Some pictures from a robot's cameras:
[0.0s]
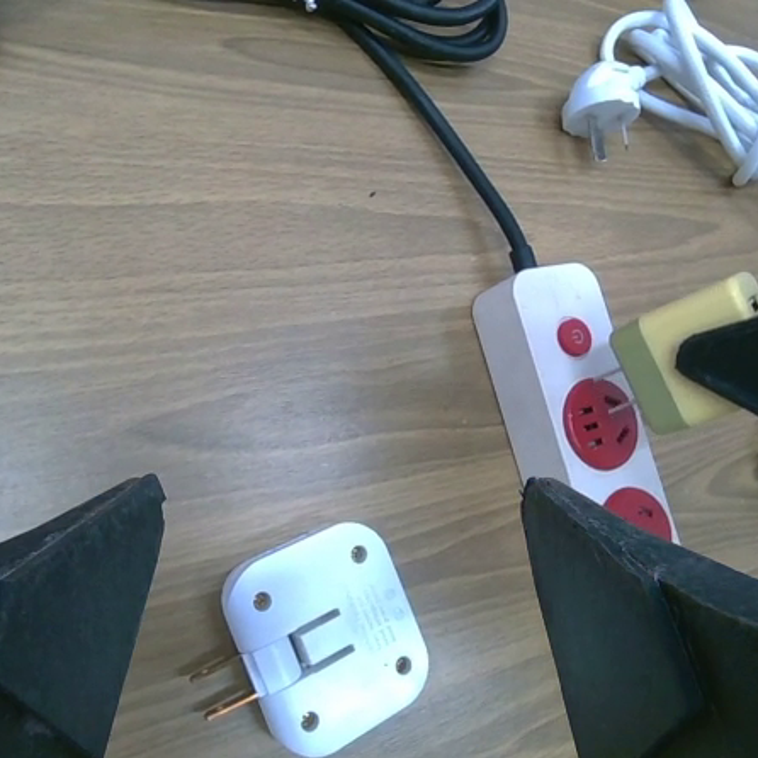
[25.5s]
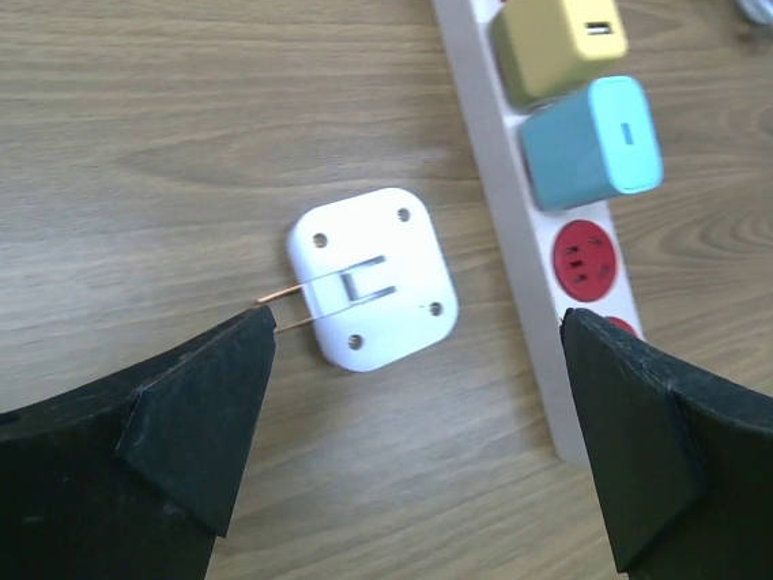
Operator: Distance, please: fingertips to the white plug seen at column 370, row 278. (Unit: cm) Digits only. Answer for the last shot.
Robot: 6
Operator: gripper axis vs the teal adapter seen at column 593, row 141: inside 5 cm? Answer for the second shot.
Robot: no
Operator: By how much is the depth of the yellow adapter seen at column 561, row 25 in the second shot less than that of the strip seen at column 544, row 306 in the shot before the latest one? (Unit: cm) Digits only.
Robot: 7
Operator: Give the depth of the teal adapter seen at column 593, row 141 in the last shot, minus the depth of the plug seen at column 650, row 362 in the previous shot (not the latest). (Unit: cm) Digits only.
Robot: -3
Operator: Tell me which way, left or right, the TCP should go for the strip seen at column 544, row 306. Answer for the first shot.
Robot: right
